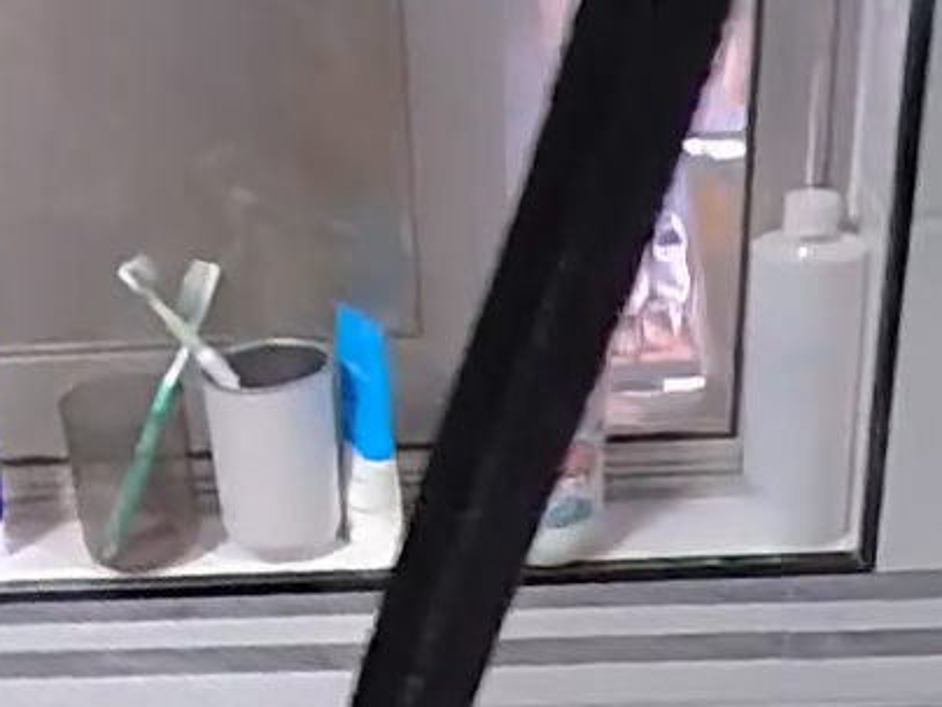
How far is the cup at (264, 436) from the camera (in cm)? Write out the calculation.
Edge pixels: (265, 339), (281, 561)
Actual size ≈ 14.2 cm
Apparent size = √((281 - 265)² + (561 - 339)²) = 223 px
Focal length ≈ 1360 px
Depth = focal length · actual size / apparent size = 1360 · 14.2 / 223 = 86.6 cm
